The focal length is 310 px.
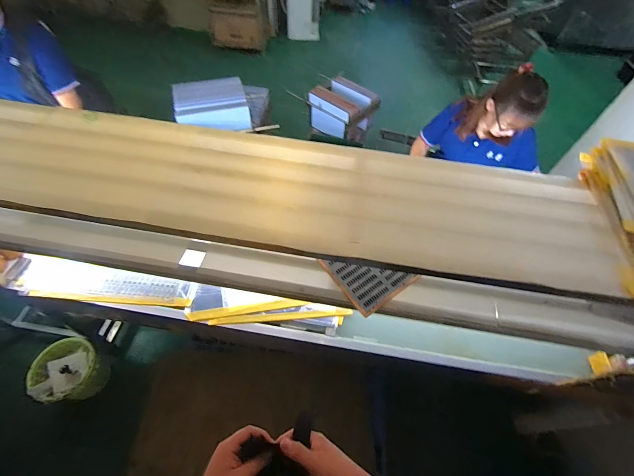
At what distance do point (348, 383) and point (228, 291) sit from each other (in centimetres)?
83.5

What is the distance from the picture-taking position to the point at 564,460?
1.284 metres

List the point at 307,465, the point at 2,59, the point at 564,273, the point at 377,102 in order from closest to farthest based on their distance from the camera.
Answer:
the point at 307,465
the point at 564,273
the point at 2,59
the point at 377,102

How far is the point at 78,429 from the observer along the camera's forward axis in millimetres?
1361

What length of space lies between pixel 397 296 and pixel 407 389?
3.043 ft

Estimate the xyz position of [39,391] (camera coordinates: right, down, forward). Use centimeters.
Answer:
(-110.0, 60.9, 121.0)

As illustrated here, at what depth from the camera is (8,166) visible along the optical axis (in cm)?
75.9

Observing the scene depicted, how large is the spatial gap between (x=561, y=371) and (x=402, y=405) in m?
0.718

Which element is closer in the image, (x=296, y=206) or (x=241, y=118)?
(x=296, y=206)

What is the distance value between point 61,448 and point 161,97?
187.6 centimetres

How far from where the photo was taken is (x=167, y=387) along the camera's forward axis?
1341mm

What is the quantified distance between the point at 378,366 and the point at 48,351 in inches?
58.06

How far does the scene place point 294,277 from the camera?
743mm

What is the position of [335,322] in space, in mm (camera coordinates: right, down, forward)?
(60, 267, 971)

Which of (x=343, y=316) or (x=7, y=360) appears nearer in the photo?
(x=343, y=316)

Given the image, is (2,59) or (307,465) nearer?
(307,465)

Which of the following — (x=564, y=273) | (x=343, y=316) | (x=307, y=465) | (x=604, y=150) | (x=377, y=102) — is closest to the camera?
(x=307, y=465)

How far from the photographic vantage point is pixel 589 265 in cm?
55.0

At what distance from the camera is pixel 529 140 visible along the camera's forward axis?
1.194 metres

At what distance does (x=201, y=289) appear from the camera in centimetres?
100.4

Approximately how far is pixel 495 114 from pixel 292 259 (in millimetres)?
946

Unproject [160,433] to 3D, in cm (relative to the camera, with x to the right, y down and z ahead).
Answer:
(-65.5, 81.8, 128.0)

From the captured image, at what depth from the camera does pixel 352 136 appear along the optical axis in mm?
2083
